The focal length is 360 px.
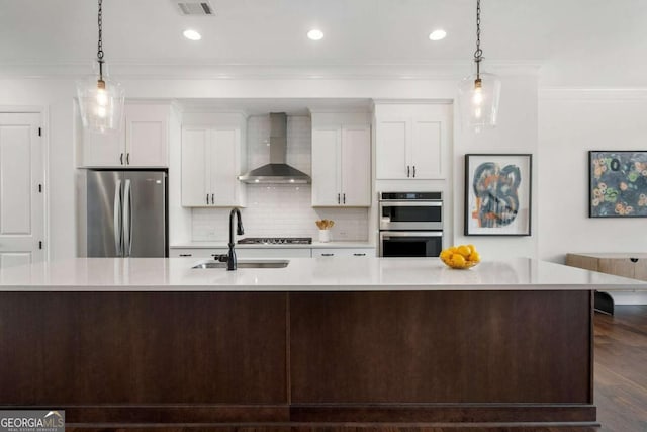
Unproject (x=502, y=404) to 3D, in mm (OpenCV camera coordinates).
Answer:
(1001, 1049, 2035)

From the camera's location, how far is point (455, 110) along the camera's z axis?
394 centimetres

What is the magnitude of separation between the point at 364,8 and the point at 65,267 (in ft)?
9.30

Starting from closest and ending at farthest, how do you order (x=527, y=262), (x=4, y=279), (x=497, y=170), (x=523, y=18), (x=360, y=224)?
(x=4, y=279), (x=527, y=262), (x=523, y=18), (x=497, y=170), (x=360, y=224)

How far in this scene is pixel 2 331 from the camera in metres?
2.00

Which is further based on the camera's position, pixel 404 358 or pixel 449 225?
pixel 449 225

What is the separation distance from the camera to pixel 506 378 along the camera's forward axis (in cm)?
204

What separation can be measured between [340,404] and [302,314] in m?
0.55

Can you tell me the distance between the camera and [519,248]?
13.1 feet

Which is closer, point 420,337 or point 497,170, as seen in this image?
point 420,337

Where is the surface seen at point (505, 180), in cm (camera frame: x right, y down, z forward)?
(197, -38, 394)

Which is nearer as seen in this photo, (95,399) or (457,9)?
(95,399)

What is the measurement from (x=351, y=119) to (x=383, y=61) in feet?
2.56

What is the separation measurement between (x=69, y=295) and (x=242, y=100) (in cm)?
272

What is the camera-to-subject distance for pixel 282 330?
6.65 feet

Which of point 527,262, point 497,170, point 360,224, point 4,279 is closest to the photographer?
point 4,279

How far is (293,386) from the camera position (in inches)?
80.5

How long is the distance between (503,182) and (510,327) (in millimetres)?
2337

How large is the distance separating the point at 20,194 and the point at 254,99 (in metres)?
2.70

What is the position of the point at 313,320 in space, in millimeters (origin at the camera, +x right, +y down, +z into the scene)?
(-54, 582, 2039)

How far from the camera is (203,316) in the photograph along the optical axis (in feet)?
6.63

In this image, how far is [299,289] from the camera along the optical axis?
178 cm

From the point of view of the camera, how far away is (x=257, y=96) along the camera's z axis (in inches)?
157
